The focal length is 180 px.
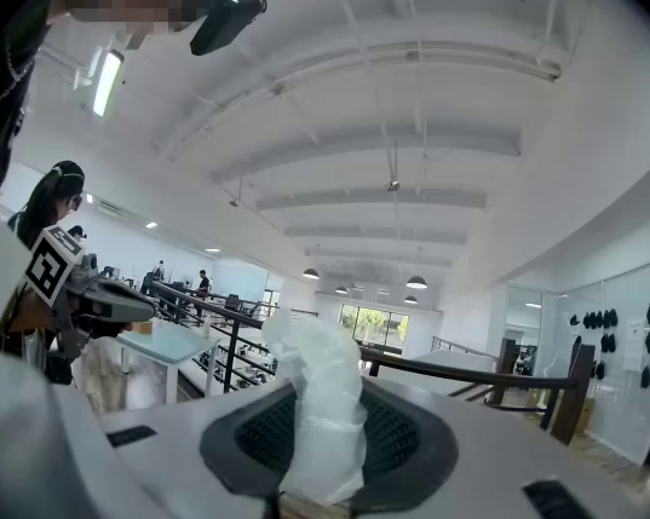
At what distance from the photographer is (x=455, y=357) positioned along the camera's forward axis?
1715 mm

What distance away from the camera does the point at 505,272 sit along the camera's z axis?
1940 millimetres

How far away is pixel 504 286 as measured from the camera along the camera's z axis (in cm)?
234.6

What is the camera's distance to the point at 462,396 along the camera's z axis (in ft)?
4.59
